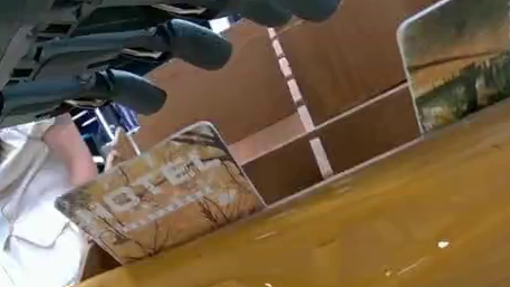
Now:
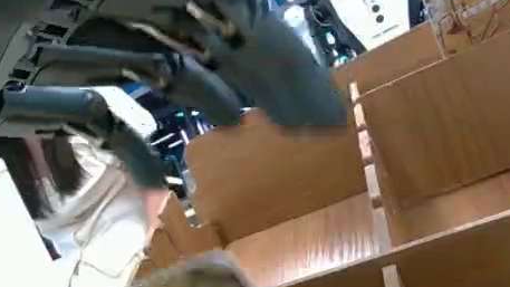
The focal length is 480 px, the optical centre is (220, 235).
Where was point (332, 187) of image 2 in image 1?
[260, 115]
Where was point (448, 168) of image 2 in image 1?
[351, 88]
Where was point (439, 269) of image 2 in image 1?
[350, 138]
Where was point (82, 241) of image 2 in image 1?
[10, 216]
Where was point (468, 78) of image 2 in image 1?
[361, 15]
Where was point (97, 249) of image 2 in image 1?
[27, 222]
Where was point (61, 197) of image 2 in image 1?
out of view
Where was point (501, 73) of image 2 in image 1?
[385, 9]
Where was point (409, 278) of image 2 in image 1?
[327, 146]
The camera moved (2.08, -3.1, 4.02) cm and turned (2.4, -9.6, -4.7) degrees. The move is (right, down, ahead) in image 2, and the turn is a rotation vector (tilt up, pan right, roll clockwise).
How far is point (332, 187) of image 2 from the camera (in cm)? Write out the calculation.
In image 1: (260, 115)
Lens distortion: small
Without the rotation = (260, 115) rotated by (-2.4, 9.6, 4.7) degrees = (351, 140)
Parallax in y = 140 - 187 = -47 px
Pixels from centre = 140 - 235 = -95 px
Depth = (focal length × move down - pixels from centre × move ahead) / parallax = (480 × (-3.1) - (-95) × 4.02) / (-47) = (-1488 - (-381.9)) / (-47) = -1106.1 / (-47) = 23.5 cm
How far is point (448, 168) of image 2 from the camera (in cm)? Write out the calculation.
In image 1: (351, 88)
Lens distortion: small
Without the rotation = (351, 88) rotated by (-2.4, 9.6, 4.7) degrees = (452, 116)
Parallax in y = 116 - 168 = -52 px
Pixels from centre = 116 - 235 = -119 px
Depth = (focal length × move down - pixels from centre × move ahead) / parallax = (480 × (-3.1) - (-119) × 4.02) / (-52) = (-1488 - (-478.38)) / (-52) = -1009.62 / (-52) = 19.4 cm
